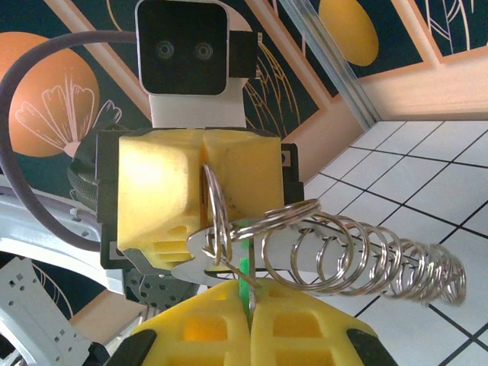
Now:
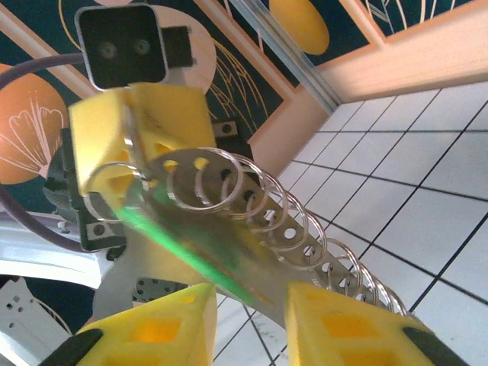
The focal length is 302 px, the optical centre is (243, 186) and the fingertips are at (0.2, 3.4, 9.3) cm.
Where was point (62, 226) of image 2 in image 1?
[75, 213]
